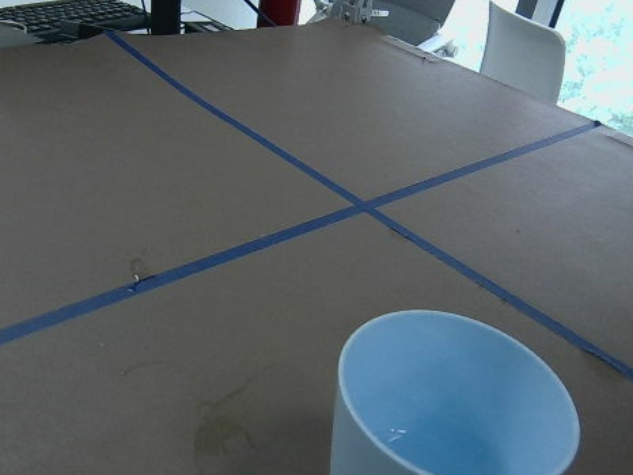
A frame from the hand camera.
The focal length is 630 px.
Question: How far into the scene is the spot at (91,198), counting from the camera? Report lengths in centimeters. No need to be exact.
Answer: 42

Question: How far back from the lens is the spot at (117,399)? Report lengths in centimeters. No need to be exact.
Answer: 28

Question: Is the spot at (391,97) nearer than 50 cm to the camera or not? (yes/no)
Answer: no

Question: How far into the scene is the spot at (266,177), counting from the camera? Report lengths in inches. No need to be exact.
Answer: 19

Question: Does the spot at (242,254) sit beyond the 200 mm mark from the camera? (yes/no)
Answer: yes

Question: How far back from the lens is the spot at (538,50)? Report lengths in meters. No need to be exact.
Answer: 1.53

